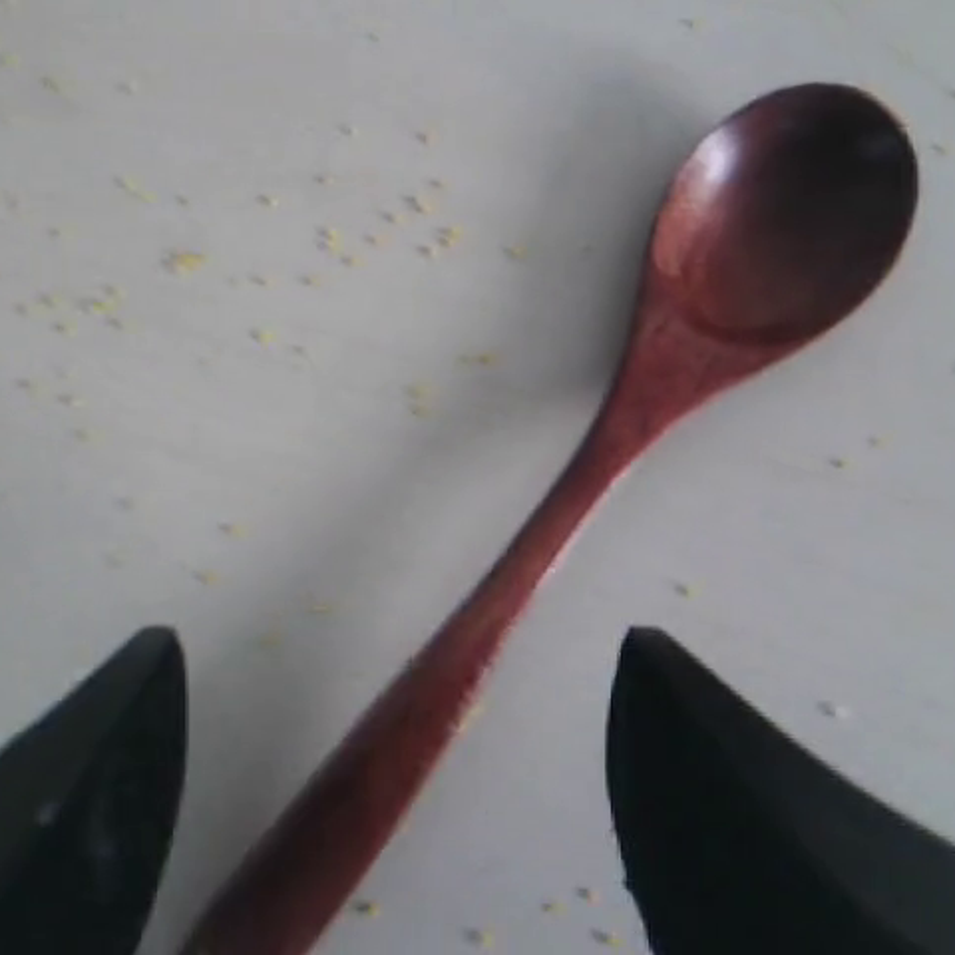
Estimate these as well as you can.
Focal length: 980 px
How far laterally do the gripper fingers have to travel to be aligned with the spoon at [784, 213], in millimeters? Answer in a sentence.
To line the gripper up with the spoon at [784, 213], it needs to move 68 millimeters to the right.

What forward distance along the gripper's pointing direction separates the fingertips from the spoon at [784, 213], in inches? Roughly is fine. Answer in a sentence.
To be level with the spoon at [784, 213], the gripper must still advance 3 inches.

